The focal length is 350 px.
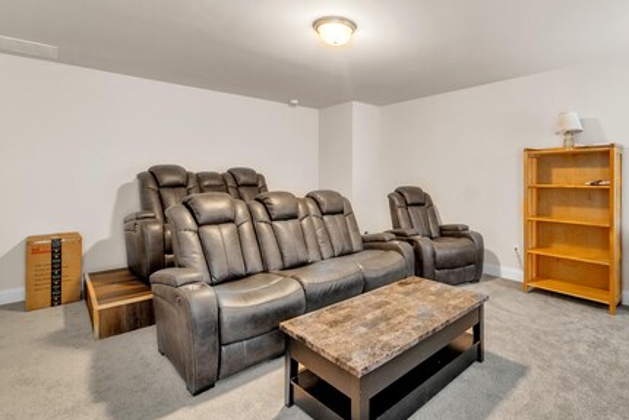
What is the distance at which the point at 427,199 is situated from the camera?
453cm

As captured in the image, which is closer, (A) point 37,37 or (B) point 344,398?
(B) point 344,398

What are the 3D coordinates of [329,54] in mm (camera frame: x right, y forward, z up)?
(171, 3345, 1529)

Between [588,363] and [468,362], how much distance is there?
82 cm

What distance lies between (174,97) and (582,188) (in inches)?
192

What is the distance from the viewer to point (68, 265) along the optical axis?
396 centimetres

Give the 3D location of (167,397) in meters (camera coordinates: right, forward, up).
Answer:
(-0.79, 2.31, -1.04)

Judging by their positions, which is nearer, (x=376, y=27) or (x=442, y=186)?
(x=376, y=27)

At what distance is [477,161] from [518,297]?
1776 millimetres

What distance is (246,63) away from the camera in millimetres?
3739

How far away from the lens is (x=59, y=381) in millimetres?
2574

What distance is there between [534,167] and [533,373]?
94.6 inches

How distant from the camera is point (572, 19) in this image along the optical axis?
2268 mm

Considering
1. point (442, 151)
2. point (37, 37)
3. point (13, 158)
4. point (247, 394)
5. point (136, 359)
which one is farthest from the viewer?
point (442, 151)

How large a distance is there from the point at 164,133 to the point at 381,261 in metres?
3.22

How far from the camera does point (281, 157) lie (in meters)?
5.76

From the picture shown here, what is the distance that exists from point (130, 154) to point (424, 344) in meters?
4.04

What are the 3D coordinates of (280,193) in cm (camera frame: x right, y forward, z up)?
(-28, 341, 17)

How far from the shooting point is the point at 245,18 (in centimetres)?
265

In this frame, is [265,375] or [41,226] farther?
[41,226]

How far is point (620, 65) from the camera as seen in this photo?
293 cm

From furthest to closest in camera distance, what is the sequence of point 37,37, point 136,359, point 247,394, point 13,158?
point 13,158 → point 37,37 → point 136,359 → point 247,394

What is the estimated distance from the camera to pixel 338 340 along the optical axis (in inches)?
72.1
